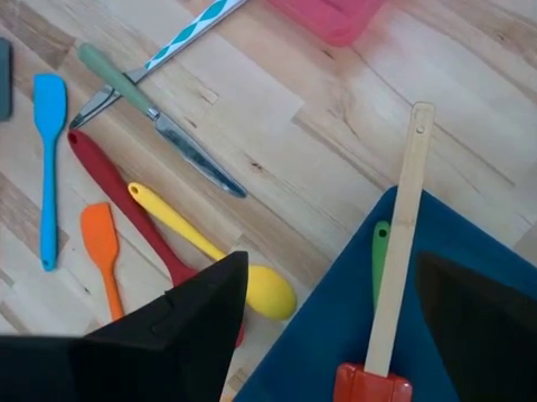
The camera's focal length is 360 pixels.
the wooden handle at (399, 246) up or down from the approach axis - down
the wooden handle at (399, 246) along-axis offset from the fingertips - 5.2 inches
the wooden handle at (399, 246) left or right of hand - right
